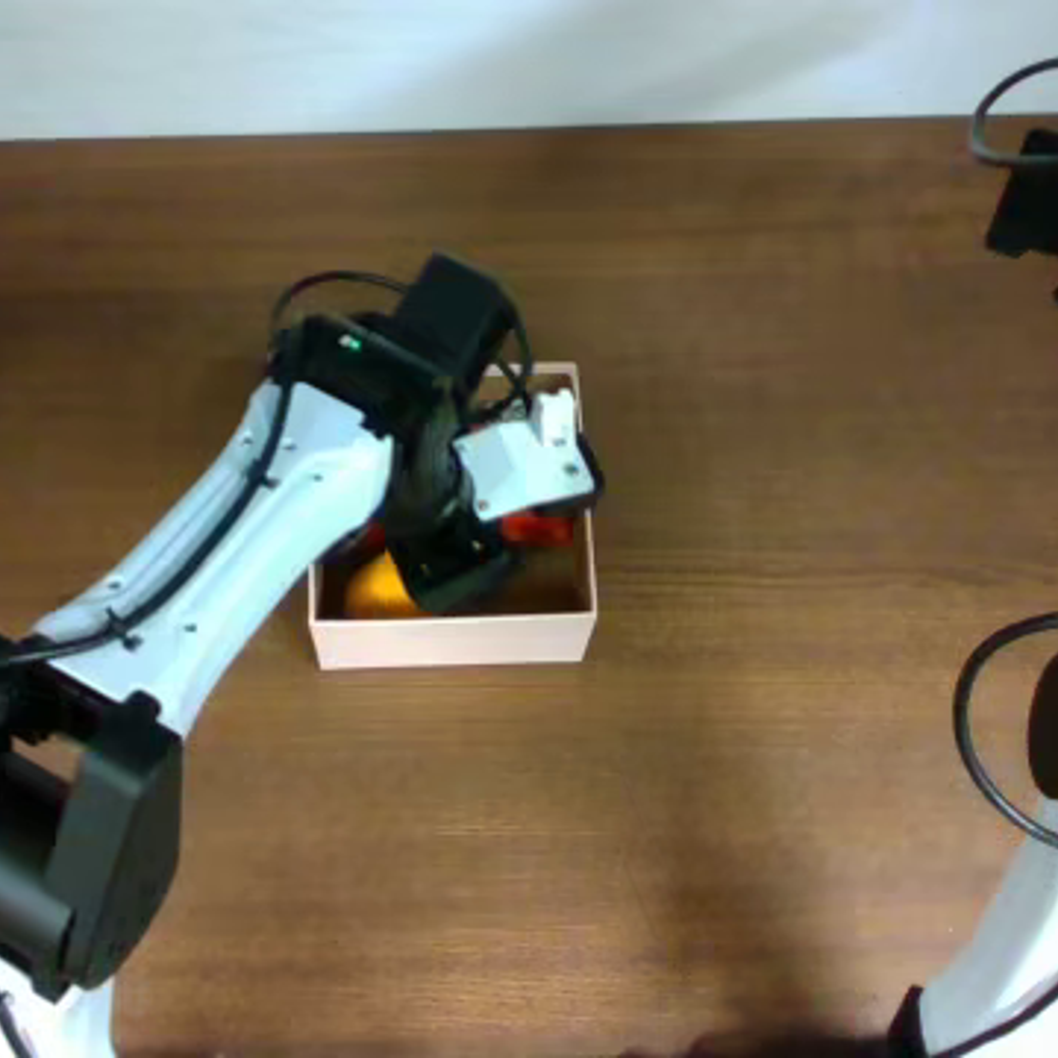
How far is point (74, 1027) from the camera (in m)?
0.591
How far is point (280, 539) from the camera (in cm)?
53.6
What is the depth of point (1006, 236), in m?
0.749
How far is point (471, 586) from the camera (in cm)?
76.8
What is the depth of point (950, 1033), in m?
0.664
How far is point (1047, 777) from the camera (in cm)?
55.8
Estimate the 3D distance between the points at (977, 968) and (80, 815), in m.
0.446
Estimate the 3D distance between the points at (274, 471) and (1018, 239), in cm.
45.8
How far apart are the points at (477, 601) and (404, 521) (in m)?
0.121
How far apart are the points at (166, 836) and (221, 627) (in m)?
0.080
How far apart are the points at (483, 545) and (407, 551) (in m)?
0.045
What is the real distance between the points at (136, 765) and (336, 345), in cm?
22.9
